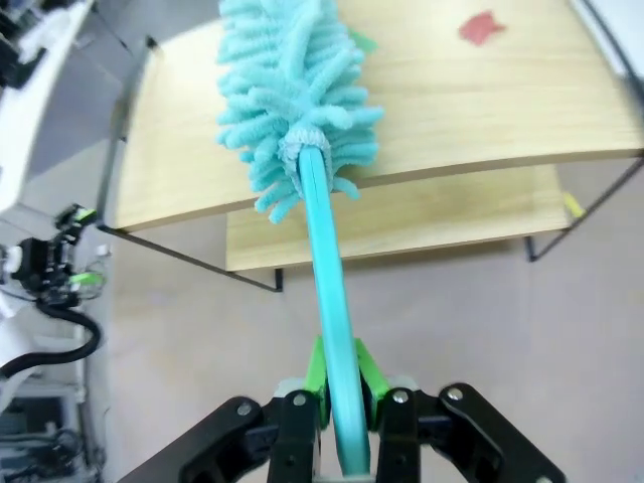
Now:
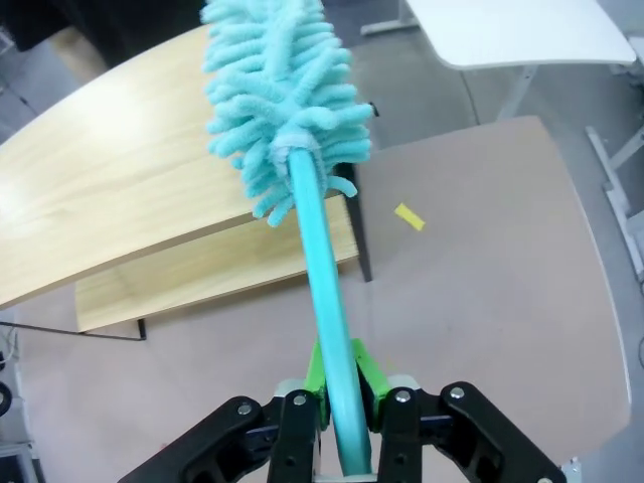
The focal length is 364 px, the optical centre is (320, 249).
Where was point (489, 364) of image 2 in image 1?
[622, 360]
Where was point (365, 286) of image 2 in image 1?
[528, 265]
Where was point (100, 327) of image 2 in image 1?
[259, 265]
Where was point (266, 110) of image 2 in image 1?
moved
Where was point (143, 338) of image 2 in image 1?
[281, 289]
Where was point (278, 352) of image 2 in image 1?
[434, 320]
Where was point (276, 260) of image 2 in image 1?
[488, 218]
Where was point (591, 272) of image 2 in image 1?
out of view
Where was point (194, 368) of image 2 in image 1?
hidden
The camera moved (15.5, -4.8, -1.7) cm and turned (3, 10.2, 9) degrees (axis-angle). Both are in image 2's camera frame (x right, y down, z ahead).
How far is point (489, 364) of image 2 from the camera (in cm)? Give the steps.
In image 1: (622, 360)
Lens distortion: too large to triangulate
Estimated depth ~ 48.4 cm
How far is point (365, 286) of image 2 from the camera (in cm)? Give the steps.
In image 1: (528, 265)
Lens distortion: too large to triangulate
Estimated depth ~ 54.0 cm
